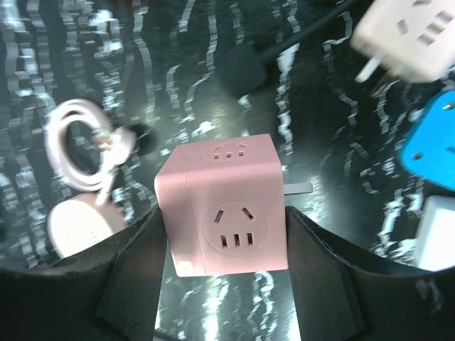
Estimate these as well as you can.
Is the pink square plug adapter down or up from the white power strip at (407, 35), going by the image? down
Moving the pink square plug adapter horizontally to reach the white power strip: right or left? right
Given a maximum jaw aperture of 3 cm, is the pink square plug adapter too wide to be grasped between the jaws? yes
